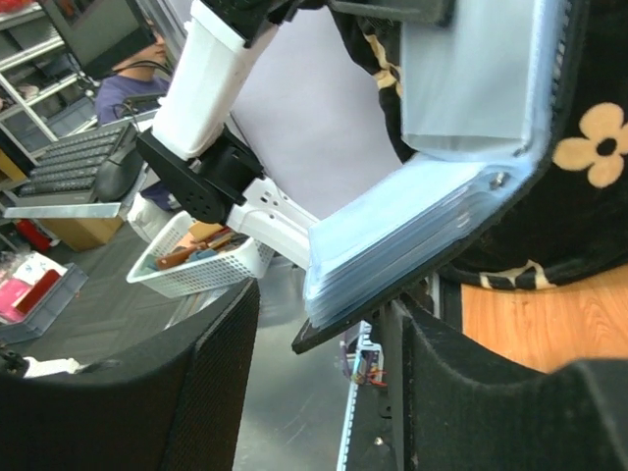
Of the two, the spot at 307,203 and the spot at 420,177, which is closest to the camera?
The spot at 420,177.
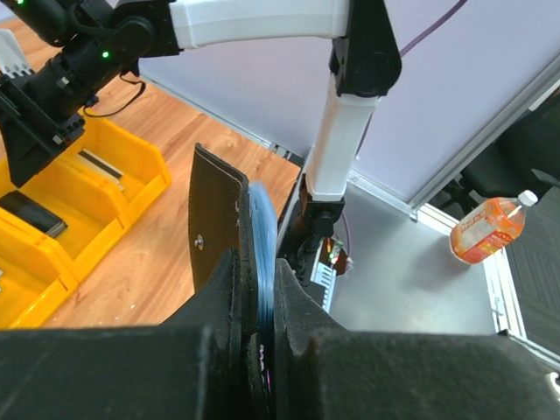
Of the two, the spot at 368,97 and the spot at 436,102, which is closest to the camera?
The spot at 368,97.
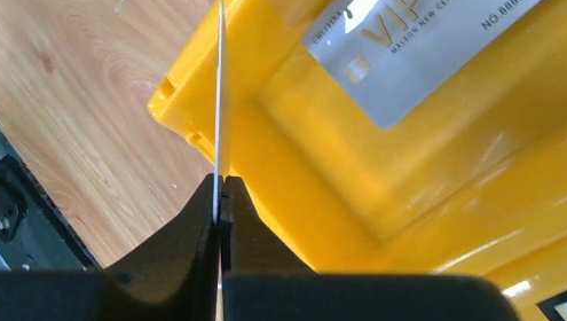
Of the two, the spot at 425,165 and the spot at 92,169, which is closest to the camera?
The spot at 425,165.
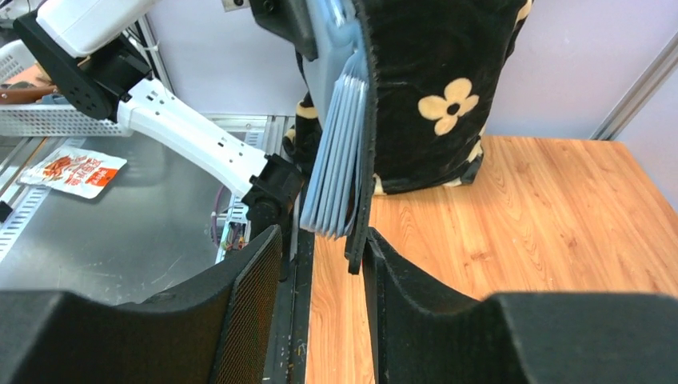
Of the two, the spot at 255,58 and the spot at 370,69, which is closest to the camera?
The spot at 370,69.
